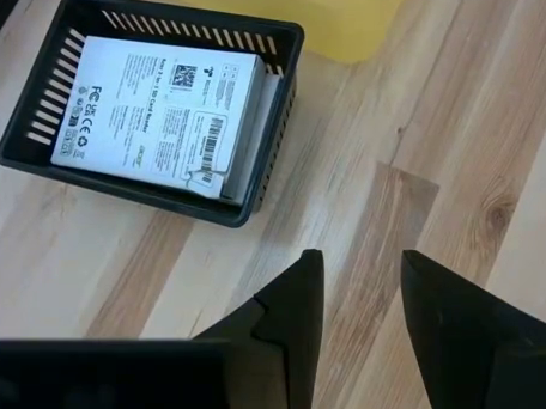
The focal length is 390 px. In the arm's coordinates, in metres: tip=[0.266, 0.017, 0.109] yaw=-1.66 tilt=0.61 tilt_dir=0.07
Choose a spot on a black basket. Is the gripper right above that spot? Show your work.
Black basket: at (91, 16)
Going straight down, the gripper lands at: (370, 285)
Gap right in the picture ≈ -0.168 m
Gap up in the picture ≈ 0.162 m
Picture right, in the arm's axes = (cos(yaw), sin(yaw)) = (cos(-1.66), sin(-1.66)) = (-0.089, -0.996)
Picture up, in the arm's axes = (-sin(yaw), cos(yaw)) = (0.996, -0.089)
Move = gap right × picture right + gap up × picture up = -0.168 × (-0.089, -0.996) + 0.162 × (0.996, -0.089) = (0.176, 0.153) m
Goal = tip + move = (0.266, 0.017) + (0.176, 0.153) = (0.442, 0.170) m
Distance to move = √(0.176² + 0.153²) = 0.233 m
Lined up (within 0.02 m)? 0.233 ≥ 0.02, so no
